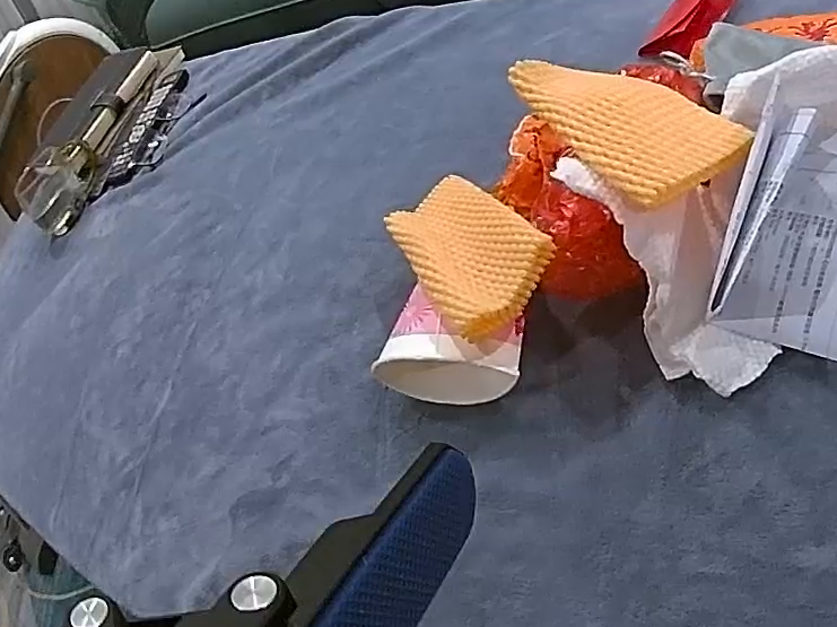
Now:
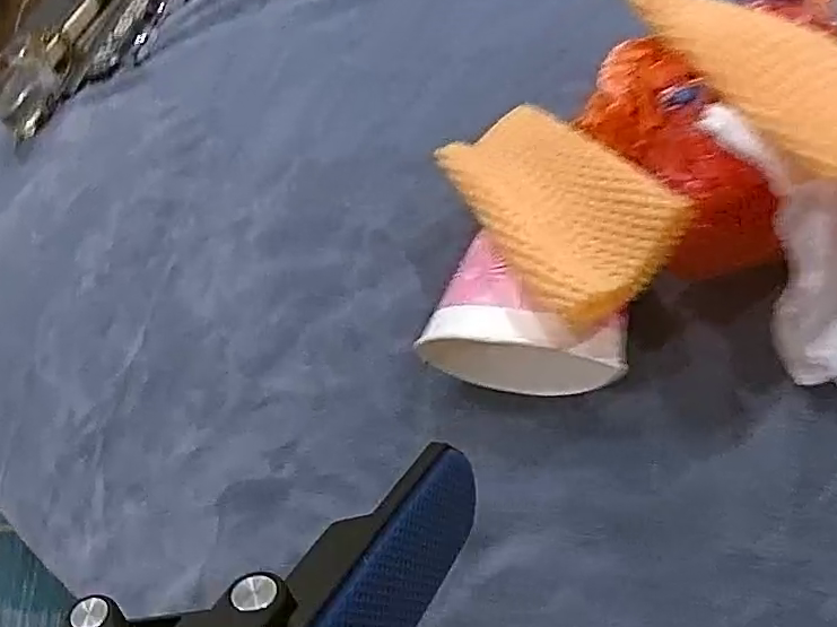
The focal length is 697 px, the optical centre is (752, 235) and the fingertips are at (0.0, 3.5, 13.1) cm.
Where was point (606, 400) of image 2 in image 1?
[516, 403]
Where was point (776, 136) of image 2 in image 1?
[610, 176]
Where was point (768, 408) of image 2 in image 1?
[644, 401]
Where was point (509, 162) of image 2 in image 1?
[438, 221]
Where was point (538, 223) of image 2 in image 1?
[452, 266]
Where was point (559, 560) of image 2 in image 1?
[481, 534]
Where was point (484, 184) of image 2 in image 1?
[417, 240]
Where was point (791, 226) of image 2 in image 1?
[638, 249]
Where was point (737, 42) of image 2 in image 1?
[592, 103]
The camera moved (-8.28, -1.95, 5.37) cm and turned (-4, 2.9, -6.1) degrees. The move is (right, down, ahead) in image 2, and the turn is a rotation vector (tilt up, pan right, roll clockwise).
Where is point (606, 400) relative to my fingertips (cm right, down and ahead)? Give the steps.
Same point in image 1: (516, 403)
Lens distortion: too large to triangulate
Depth ≈ 28.1 cm
Right of the camera ≈ -6.1 cm
Down from the camera ≈ 6.9 cm
From the fingertips = (right, down, depth) - fingertips = (-6.1, 6.9, 28.1) - (0.0, 3.5, 13.1) = (-6.1, 3.4, 15.0) cm
Between the fingers? no
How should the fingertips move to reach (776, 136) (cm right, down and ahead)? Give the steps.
Same point in image 1: (610, 176)
Lens distortion: small
Corrected for the turn = (610, 176) rotated by (4, -2.9, 6.1) degrees = (581, 109)
Parallax in x = 581 - 776 = -195 px
Pixels from centre = 581 - 752 = -171 px
Depth = (focal length · move right - pixels from centre · move ahead) / parallax = (697 · (-8.28) - (-171) · 5.37) / (-195) = (-5771.16 - (-918.27)) / (-195) = -4852.89 / (-195) = 24.9 cm
Right of the camera = (x - centre x) · depth / focal length = (776 - 752) · 24.9 / 697 = 0.9 cm
Down from the camera = (y - centre y) · depth / focal length = (136 - 235) · 24.9 / 697 = -3.5 cm
From the fingertips = (right, down, depth) - fingertips = (0.9, -3.5, 24.9) - (0.0, 3.5, 13.1) = (0.9, -7.0, 11.8) cm
Between the fingers? no
